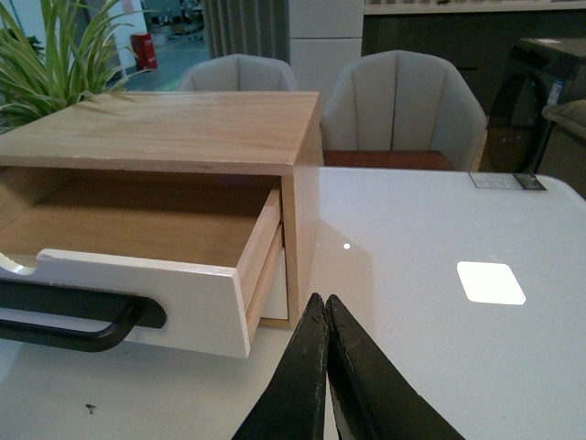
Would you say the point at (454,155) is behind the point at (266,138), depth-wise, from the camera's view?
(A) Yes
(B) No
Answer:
(A) Yes
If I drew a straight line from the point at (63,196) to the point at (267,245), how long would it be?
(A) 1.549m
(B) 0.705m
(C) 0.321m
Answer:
(C) 0.321m
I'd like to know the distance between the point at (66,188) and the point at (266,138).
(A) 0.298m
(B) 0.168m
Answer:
(A) 0.298m
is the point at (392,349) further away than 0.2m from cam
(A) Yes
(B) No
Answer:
(A) Yes
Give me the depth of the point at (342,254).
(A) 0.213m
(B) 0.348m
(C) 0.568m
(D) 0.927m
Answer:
(C) 0.568m
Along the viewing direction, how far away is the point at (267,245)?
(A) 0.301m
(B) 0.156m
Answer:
(A) 0.301m
